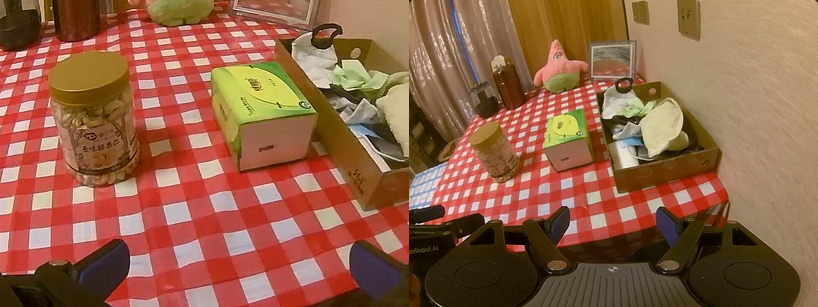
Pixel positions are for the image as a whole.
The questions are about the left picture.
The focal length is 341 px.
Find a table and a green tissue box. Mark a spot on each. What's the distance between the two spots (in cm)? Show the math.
Table: at (203, 218), depth: about 37.0 cm
Green tissue box: at (265, 115), depth: about 37.4 cm
Offset across the image: about 13.2 cm
Depth offset = 37.4 - 37.0 = 0.4 cm
Total distance = sqrt(offset across the image^2 + depth offset^2) = sqrt(13.2^2 + 0.4^2) = 13.2 cm
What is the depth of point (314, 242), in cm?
35.6
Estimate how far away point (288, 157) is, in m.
0.431
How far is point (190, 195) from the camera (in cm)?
39.4
